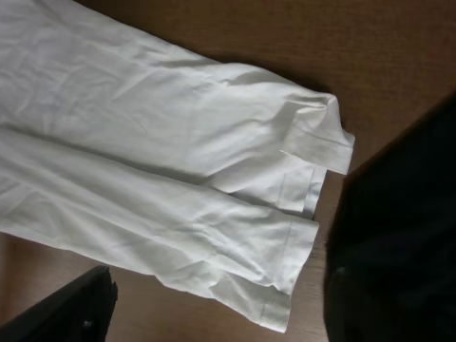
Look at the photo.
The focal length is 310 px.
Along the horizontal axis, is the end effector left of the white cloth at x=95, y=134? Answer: no
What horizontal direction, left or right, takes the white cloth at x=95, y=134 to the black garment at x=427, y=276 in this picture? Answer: right
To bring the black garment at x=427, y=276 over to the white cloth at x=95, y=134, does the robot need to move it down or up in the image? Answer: up
